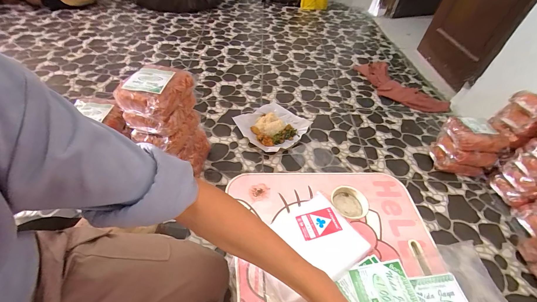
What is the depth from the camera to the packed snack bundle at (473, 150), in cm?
83.8
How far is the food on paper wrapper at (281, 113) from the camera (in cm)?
94.9
